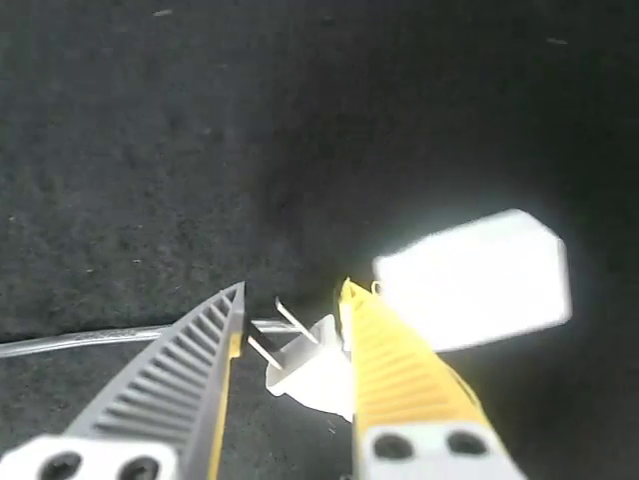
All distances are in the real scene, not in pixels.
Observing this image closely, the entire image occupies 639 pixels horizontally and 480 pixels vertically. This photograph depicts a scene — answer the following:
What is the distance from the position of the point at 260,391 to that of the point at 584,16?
0.153 meters

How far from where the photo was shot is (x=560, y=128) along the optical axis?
13.1 cm

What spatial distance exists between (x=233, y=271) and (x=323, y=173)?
43mm

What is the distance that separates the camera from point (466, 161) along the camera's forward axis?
0.134 m

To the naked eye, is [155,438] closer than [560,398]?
Yes

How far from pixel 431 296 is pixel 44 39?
0.415 ft

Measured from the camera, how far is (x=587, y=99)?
0.420 feet

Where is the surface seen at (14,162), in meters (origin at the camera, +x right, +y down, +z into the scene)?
(-0.084, -0.020, 0.130)

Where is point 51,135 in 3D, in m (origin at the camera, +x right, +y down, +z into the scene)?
(-0.072, -0.027, 0.127)

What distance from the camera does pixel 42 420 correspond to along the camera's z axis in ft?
0.546

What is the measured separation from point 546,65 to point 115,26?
0.378 ft

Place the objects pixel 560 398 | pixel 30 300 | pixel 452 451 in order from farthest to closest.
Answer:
pixel 560 398 > pixel 30 300 > pixel 452 451

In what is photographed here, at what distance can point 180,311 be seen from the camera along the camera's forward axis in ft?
0.492

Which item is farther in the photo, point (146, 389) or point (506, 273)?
point (506, 273)

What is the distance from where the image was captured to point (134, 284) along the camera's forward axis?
5.73 inches

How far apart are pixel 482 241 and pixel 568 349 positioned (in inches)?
2.54

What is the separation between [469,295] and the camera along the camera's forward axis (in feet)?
0.432

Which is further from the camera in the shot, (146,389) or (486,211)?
(486,211)

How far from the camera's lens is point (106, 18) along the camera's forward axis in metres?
0.117

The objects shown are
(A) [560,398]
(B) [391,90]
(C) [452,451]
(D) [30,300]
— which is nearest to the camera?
(C) [452,451]

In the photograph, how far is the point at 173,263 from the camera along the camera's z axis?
14.3cm

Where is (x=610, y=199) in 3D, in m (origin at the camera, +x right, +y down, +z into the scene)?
(0.093, -0.010, 0.140)

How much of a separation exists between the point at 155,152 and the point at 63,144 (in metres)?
0.025
